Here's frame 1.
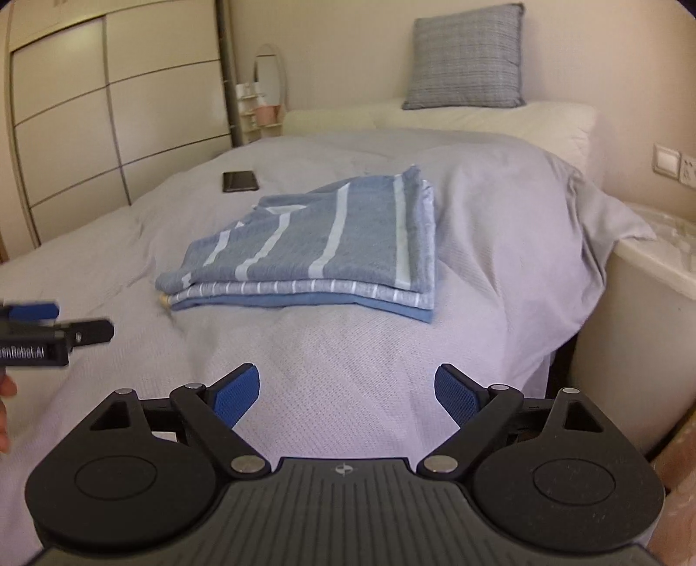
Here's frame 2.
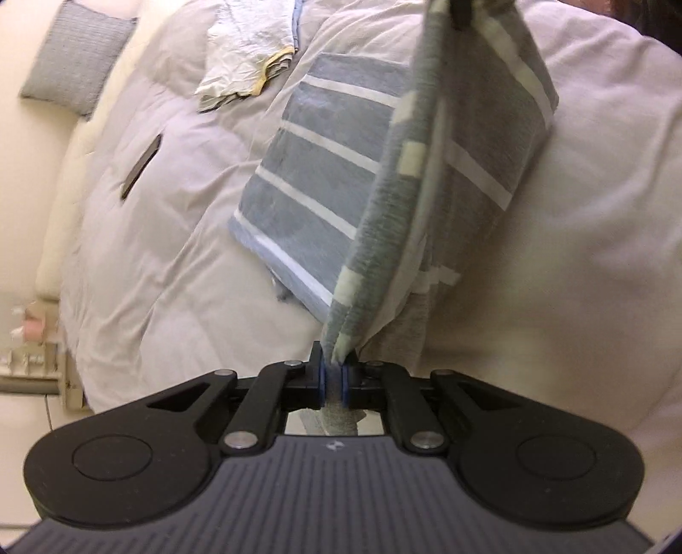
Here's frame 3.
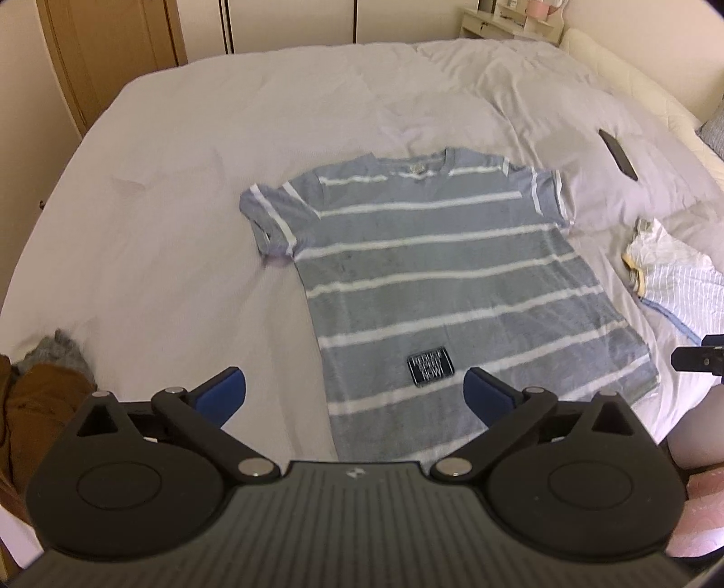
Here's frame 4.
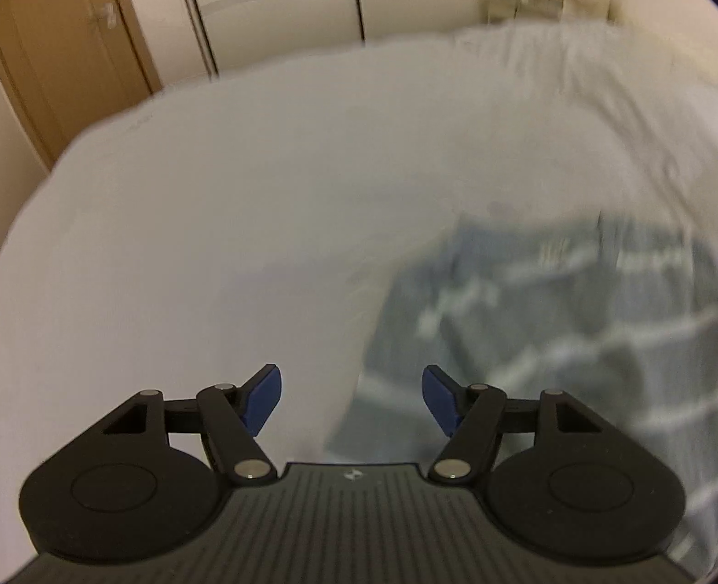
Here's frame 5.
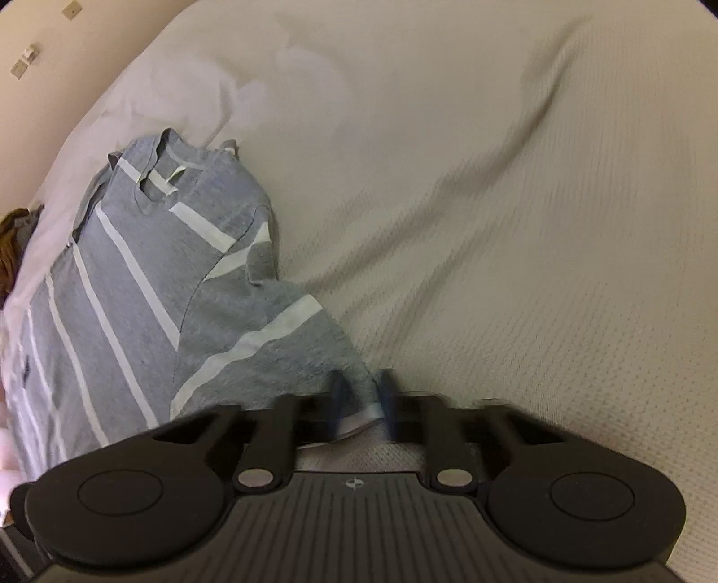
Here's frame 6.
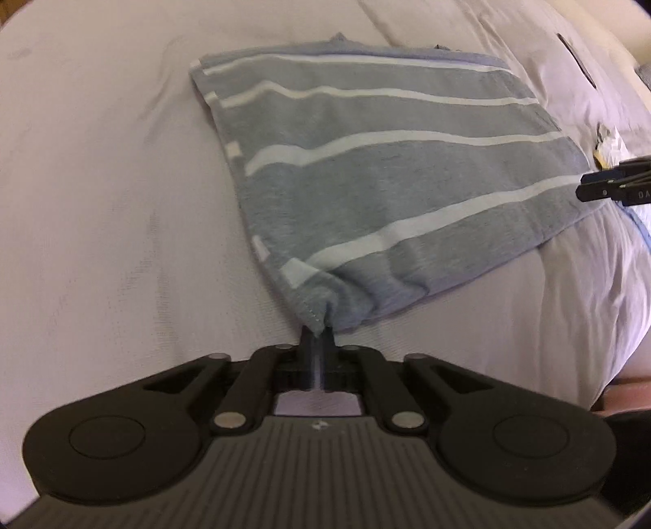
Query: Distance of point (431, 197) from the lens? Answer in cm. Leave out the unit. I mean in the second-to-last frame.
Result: 15.8
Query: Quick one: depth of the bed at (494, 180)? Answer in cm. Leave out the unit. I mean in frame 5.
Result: 14.9
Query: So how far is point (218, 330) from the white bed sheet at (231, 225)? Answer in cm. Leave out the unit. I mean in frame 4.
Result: 10.5
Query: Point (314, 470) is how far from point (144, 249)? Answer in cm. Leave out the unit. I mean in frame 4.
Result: 29.3
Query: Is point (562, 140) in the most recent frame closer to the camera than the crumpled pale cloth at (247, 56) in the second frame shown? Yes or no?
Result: yes
